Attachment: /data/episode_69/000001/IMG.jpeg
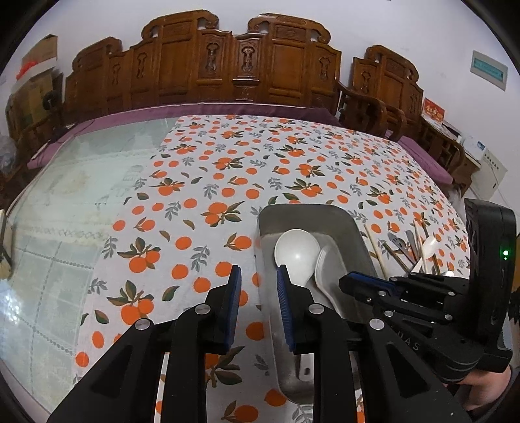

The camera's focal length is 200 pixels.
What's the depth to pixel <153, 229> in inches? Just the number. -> 10.2
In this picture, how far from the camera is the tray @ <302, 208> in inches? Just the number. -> 9.6
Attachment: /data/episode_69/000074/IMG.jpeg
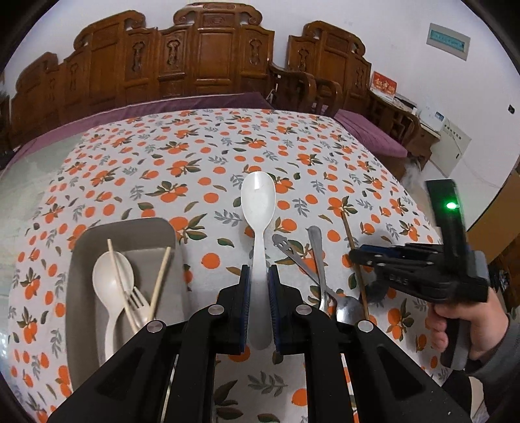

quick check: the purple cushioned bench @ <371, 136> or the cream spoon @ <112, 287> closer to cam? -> cream spoon
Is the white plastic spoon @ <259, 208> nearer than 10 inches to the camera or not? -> Yes.
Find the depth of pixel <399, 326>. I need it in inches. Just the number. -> 7.5
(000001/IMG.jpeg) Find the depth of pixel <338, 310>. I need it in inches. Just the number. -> 8.1
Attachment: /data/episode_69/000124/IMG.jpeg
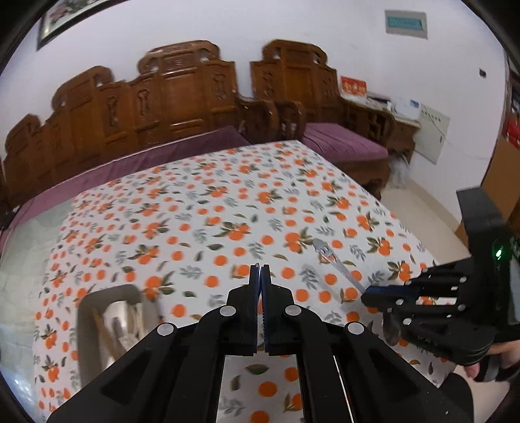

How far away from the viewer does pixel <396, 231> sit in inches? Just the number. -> 14.2
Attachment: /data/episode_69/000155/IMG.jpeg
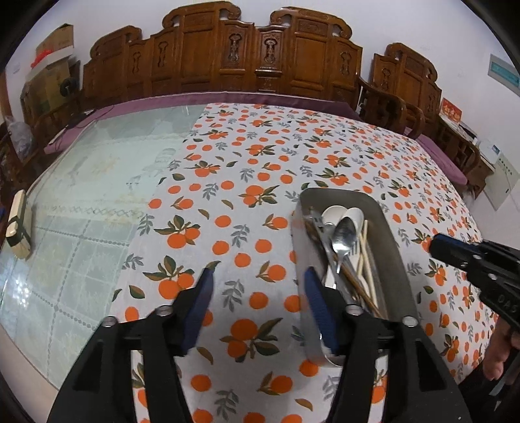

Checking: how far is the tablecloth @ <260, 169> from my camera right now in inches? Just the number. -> 13.9
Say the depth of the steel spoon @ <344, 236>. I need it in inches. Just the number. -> 8.7
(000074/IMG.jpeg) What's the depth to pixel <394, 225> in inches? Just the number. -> 12.3
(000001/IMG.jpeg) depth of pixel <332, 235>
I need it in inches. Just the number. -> 10.8
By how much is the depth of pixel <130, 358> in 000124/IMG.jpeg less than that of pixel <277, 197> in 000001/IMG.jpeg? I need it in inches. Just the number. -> 11.0
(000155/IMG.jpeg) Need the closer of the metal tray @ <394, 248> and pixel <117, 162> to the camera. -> metal tray @ <394, 248>
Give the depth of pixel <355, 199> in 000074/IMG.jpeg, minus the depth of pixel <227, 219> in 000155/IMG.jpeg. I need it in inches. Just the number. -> 2.4
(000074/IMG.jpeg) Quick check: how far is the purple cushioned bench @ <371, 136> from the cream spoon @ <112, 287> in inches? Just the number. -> 44.0
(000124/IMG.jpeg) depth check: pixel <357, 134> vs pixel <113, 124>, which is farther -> pixel <357, 134>
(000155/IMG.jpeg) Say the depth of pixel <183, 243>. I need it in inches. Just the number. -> 9.7
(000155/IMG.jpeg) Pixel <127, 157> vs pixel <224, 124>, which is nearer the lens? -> pixel <127, 157>
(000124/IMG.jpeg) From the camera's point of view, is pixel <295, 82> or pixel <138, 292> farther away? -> pixel <295, 82>
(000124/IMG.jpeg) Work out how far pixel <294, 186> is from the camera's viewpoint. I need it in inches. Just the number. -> 18.5
